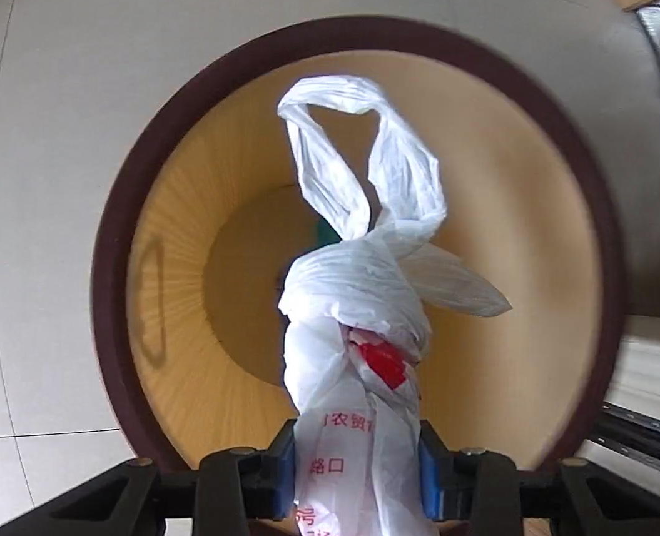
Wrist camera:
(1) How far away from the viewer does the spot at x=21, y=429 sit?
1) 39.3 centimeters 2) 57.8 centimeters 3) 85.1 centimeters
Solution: 2
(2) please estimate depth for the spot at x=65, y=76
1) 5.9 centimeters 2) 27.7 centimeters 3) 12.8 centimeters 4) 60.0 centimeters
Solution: 4
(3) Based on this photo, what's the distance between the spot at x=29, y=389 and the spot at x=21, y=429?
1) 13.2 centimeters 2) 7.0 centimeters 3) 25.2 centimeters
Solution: 2
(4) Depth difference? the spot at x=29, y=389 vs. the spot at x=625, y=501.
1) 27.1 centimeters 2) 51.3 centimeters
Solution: 2
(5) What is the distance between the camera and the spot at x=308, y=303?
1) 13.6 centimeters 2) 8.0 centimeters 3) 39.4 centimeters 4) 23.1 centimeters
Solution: 1
